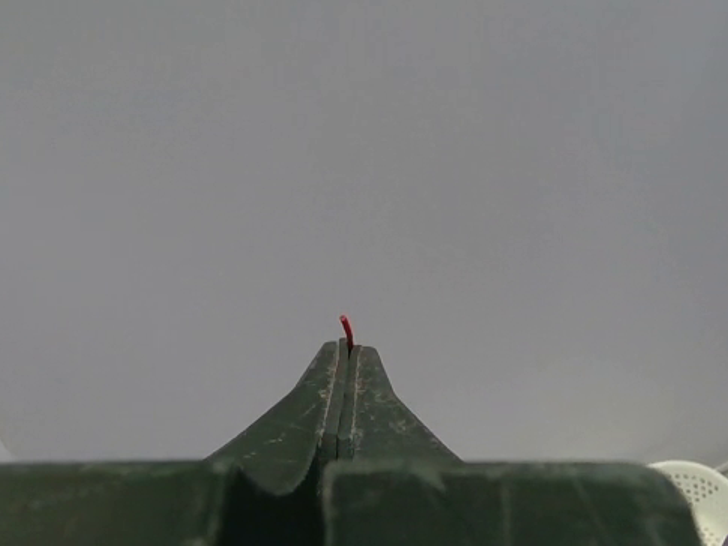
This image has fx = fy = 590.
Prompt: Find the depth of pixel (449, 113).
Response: About 0.686 m.

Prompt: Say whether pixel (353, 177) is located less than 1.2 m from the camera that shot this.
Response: Yes.

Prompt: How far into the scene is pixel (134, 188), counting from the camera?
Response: About 0.607 m.

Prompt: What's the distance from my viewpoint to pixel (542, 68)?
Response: About 0.705 m.

